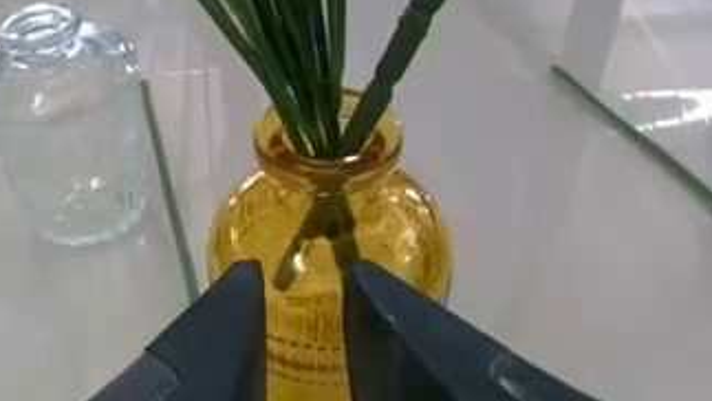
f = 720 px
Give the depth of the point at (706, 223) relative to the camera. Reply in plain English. 33.9 centimeters or so.
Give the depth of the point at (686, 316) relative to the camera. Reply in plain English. 30.1 centimeters or so.
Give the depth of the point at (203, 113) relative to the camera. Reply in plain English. 38.5 centimeters or so.
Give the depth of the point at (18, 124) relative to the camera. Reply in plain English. 25.7 centimeters or so.
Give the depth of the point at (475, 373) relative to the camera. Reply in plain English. 7.3 centimeters or so.
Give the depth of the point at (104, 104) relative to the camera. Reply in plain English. 26.9 centimeters or so.
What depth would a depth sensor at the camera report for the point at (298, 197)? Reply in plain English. 15.6 centimeters.
